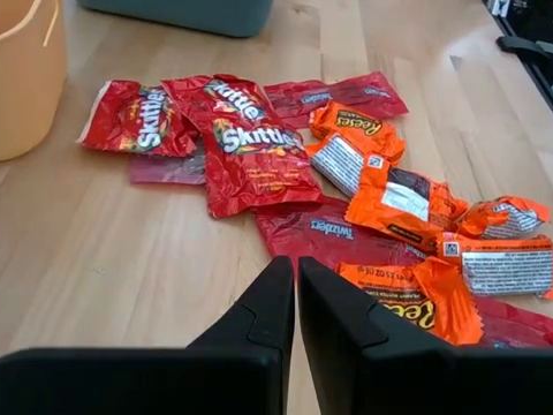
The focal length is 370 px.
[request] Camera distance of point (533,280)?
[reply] about 22.1 centimeters
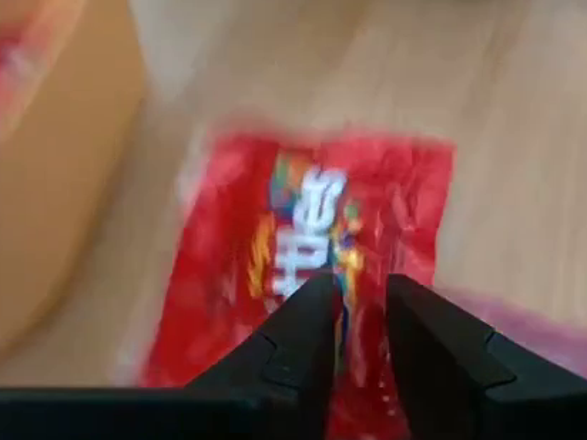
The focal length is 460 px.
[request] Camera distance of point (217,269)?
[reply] about 11.9 centimeters
